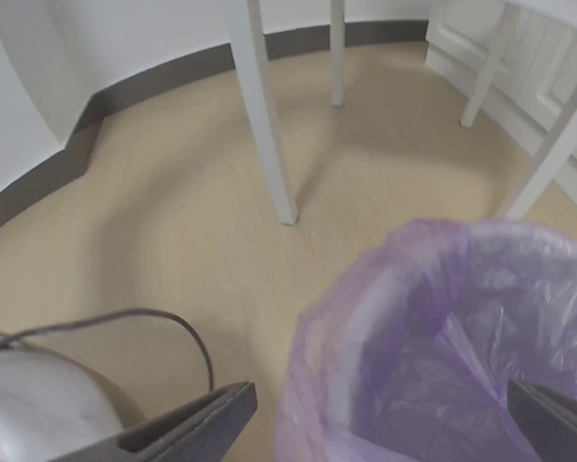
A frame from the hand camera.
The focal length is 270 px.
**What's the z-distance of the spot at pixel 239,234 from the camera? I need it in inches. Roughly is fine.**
19 in.

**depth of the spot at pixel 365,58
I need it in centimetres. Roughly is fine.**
81 cm.

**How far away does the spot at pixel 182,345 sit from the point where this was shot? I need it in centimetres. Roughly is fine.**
39 cm.

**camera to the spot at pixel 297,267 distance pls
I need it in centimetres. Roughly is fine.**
42 cm.

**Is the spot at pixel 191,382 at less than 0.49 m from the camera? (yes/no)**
Yes.

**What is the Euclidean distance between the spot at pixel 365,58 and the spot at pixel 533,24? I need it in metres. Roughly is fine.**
0.55 m.

